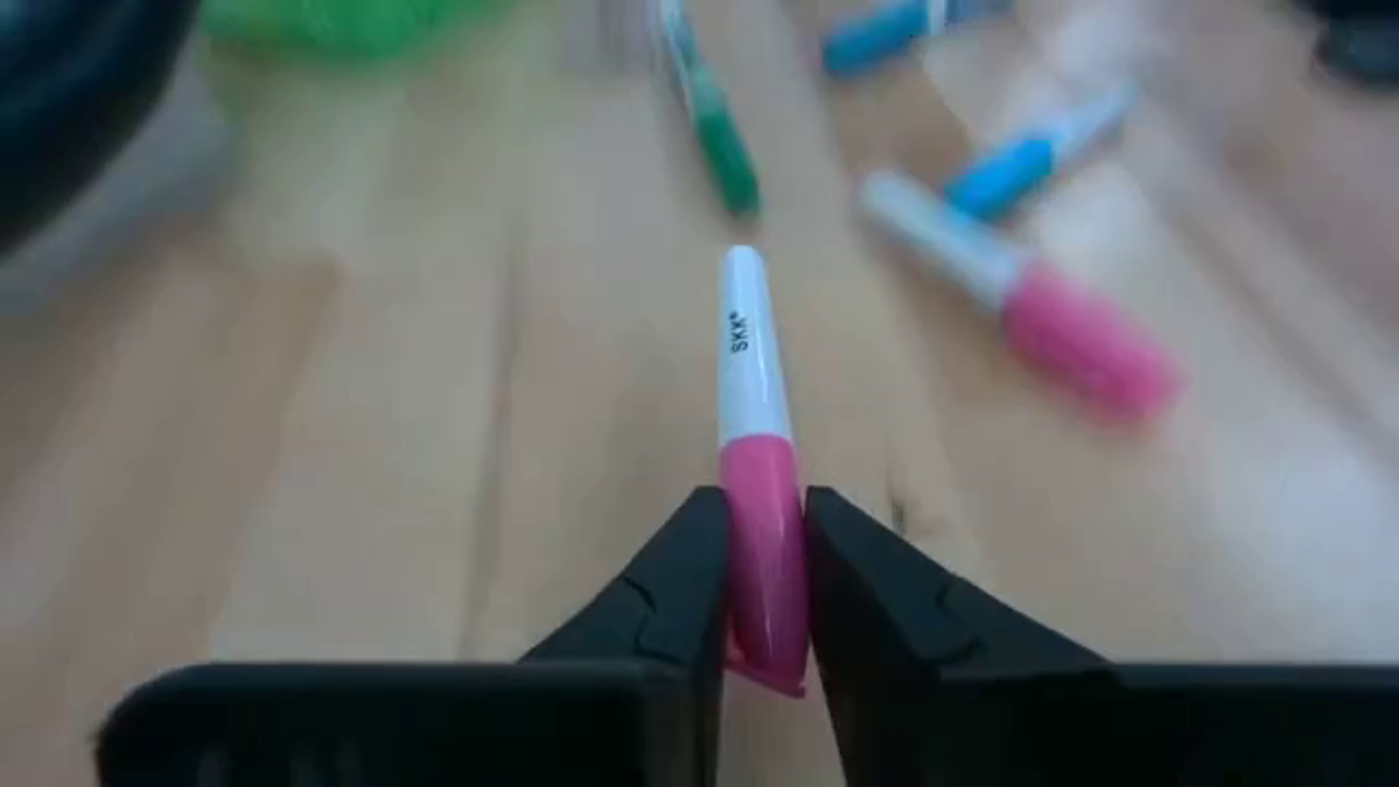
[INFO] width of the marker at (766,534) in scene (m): 0.011
